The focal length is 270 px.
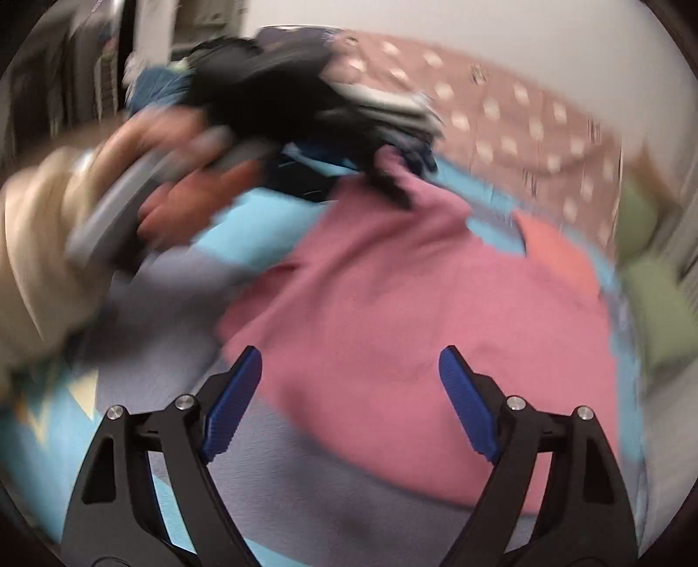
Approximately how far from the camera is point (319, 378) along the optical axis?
164 millimetres

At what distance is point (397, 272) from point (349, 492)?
0.179 meters

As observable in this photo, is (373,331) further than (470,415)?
Yes

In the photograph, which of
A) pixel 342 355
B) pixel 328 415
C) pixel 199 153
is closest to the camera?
pixel 199 153

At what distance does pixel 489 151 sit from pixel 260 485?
964mm

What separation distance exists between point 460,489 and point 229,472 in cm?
14.1

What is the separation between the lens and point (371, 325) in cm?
19.6

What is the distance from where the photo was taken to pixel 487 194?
631 millimetres

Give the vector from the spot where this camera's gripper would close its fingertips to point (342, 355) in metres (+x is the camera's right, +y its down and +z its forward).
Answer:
(-0.005, 0.017, 0.048)

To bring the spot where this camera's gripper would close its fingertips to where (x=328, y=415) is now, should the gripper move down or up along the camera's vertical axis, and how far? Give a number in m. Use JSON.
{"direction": "down", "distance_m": 0.048}

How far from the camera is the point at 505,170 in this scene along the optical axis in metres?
0.709

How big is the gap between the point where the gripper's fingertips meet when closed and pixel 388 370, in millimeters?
61

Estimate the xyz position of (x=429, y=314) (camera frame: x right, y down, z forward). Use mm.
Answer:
(67, 31, 216)

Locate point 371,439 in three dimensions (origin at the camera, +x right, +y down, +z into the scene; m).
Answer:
(0.014, 0.098, 0.141)

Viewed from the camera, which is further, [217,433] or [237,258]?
[237,258]

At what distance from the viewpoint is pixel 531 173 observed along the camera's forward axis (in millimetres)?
720

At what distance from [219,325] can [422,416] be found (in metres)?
0.155

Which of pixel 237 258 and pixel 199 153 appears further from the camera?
pixel 237 258

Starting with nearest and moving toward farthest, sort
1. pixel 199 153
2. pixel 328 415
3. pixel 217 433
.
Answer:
pixel 217 433, pixel 199 153, pixel 328 415

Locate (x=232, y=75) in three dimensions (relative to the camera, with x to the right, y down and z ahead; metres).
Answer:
(-0.053, -0.092, 0.089)

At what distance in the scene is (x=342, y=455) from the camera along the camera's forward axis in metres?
0.131

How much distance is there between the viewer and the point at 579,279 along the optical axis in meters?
0.296

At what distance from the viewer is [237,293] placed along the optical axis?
199 mm

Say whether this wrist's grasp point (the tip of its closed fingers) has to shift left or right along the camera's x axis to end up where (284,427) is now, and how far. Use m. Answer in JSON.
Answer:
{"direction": "left", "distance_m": 0.039}

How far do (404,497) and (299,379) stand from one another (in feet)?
0.333

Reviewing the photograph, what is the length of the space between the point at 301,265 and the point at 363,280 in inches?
2.01

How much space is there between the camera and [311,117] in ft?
0.384
